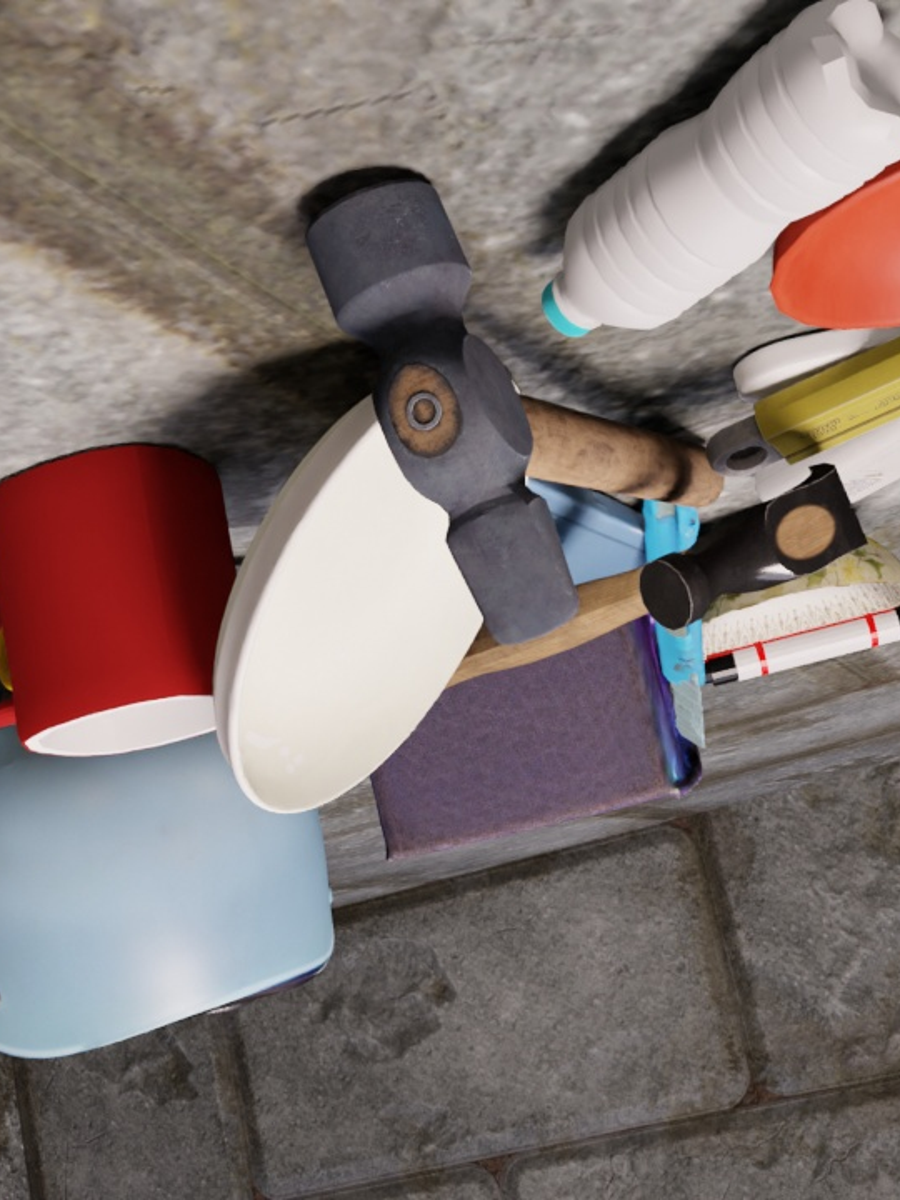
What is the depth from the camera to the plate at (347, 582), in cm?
57.0
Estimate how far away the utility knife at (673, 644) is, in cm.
80.1
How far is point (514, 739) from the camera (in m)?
0.877
